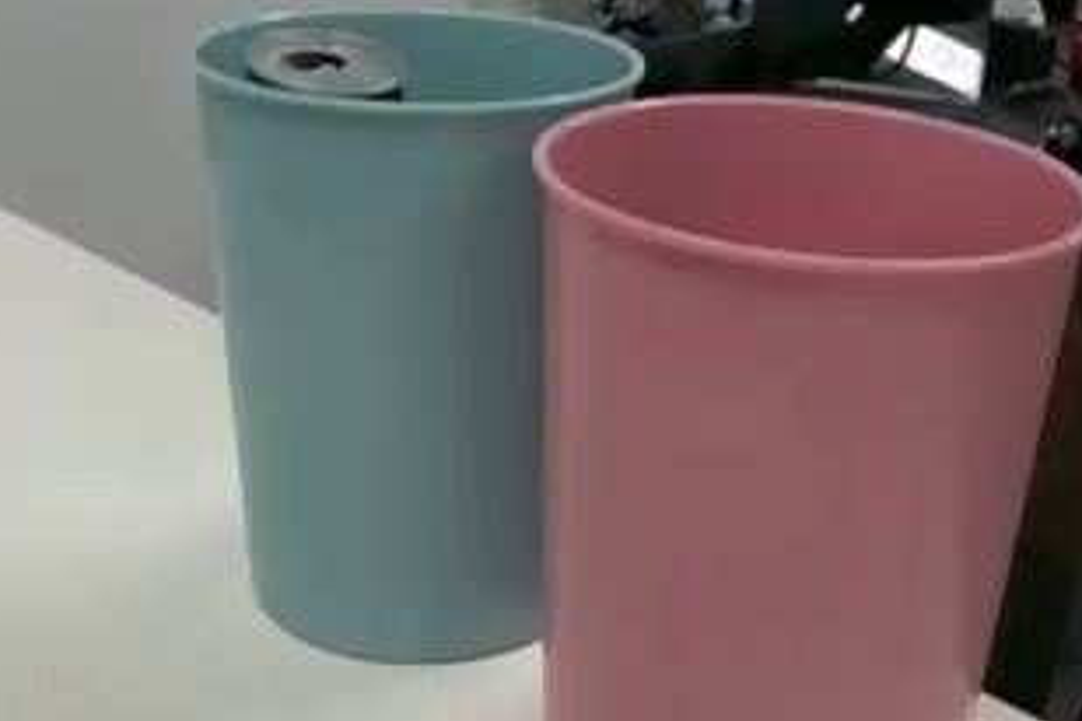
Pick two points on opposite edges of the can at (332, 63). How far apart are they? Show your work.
Actual span ≈ 5.1 cm
Edges: (246, 55), (399, 70)
Span in pixels = √((399 − 246)² + (70 − 55)²) = 154 px
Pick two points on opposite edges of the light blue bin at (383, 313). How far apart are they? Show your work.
Actual span ≈ 26.5 cm
Edges: (418, 12), (418, 659)
Span in pixels = 659 − 12 = 647 px
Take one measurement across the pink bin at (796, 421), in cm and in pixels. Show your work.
Actual span ≈ 14.0 cm
Edges: (548, 500), (1020, 500)
Span in pixels = 1020 − 548 = 472 px
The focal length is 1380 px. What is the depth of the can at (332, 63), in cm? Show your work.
Depth = focal length × actual span ÷ span in pixels = 1380 × 5.1 ÷ 154 = 45.7 cm
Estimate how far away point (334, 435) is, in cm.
49.2
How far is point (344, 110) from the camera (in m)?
0.428
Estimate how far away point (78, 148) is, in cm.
158.5
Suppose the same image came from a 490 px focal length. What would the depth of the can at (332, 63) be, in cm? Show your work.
Depth = focal length × actual span ÷ span in pixels = 490 × 5.1 ÷ 154 = 16.2 cm
